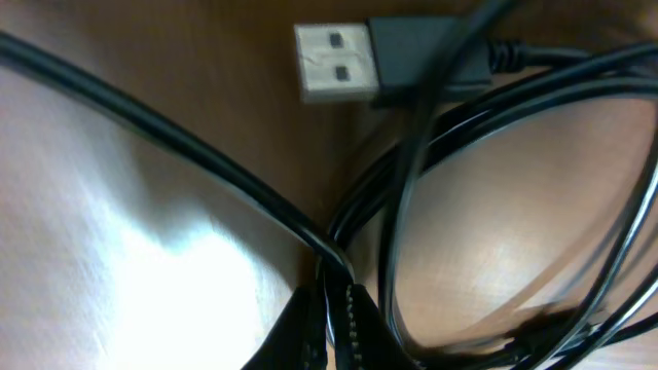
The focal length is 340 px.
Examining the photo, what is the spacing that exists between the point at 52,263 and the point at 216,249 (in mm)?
36

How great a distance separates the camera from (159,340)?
0.097 m

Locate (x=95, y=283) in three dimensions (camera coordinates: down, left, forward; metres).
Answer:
(0.024, 0.059, 0.082)

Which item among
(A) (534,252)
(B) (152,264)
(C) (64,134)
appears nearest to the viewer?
(C) (64,134)

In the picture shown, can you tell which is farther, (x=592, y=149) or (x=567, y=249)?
(x=567, y=249)

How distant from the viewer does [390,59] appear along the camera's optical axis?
68 mm

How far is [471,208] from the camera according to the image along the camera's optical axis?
0.313 ft

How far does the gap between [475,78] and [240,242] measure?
68 millimetres

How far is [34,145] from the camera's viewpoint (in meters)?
0.062

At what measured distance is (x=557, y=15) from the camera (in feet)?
0.269

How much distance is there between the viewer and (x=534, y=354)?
144 mm

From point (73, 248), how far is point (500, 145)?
0.349 ft

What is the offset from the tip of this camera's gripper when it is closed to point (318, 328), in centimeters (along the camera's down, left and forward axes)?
(-0.1, 0.2, -1.9)

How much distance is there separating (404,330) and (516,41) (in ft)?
0.314

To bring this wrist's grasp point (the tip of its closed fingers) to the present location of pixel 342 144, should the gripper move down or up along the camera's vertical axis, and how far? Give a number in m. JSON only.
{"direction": "up", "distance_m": 0.044}

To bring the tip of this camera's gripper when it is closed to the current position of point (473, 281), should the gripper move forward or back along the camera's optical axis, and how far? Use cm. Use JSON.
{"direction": "forward", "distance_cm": 1.8}

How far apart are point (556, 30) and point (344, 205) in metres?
0.069

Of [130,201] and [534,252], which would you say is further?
[534,252]

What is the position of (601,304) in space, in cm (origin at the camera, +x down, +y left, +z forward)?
(5.0, -11.4, 13.9)

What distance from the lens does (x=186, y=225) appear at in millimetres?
79

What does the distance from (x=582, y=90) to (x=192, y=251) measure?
0.104m

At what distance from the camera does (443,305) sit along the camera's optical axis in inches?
4.60

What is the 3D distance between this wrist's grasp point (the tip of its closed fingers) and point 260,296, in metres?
0.020

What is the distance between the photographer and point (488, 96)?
7.9 centimetres

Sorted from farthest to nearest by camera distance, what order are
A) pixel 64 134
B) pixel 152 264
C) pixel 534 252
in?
pixel 534 252
pixel 152 264
pixel 64 134

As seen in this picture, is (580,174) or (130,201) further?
(580,174)

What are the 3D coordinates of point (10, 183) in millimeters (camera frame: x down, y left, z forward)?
(0, 62, 64)
